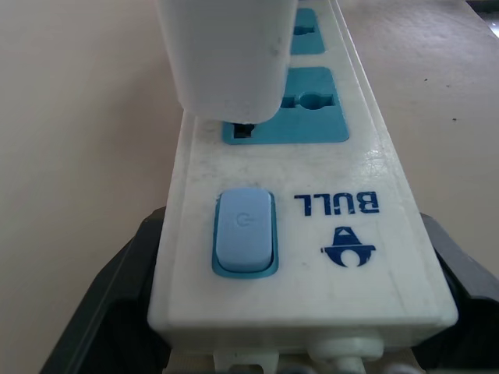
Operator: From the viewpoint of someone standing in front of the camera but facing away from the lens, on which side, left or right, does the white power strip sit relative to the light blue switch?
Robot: Right.
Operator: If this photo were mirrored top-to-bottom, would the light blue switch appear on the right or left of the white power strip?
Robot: Left.
